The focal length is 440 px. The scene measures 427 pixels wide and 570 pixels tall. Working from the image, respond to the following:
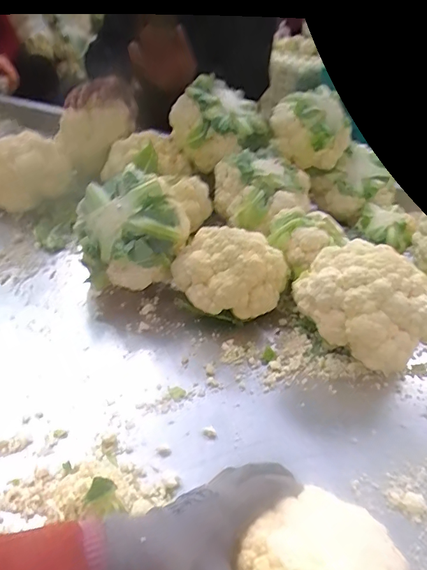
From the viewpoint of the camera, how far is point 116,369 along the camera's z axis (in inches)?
23.40

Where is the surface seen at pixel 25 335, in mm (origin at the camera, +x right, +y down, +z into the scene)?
(-269, 72, 630)

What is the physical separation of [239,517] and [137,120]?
93.9 cm

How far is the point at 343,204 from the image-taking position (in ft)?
3.053

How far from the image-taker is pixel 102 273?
664mm

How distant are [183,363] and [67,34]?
1.963 m

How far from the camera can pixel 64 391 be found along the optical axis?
55.3 centimetres

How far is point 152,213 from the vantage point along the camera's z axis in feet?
2.143

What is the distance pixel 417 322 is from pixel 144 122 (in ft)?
2.587

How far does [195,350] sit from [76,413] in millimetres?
180

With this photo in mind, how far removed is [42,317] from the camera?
0.661m

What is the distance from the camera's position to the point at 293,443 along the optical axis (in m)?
0.520

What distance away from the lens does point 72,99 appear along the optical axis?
0.970m

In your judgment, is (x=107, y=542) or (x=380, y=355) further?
(x=380, y=355)

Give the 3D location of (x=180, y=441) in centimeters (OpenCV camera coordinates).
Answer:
(-3.9, 18.0, 50.7)

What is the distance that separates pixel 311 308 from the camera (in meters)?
0.619

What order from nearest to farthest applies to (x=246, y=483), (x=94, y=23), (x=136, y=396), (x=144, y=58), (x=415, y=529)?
(x=246, y=483) < (x=415, y=529) < (x=136, y=396) < (x=144, y=58) < (x=94, y=23)

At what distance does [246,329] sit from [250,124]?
1.439 feet

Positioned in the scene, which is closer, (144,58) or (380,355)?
(380,355)

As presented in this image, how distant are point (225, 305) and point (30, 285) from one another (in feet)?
1.067

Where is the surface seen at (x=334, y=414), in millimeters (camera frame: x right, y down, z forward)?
(154, 164, 561)

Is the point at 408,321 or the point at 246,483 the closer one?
the point at 246,483

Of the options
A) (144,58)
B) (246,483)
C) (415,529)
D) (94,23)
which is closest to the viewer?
(246,483)
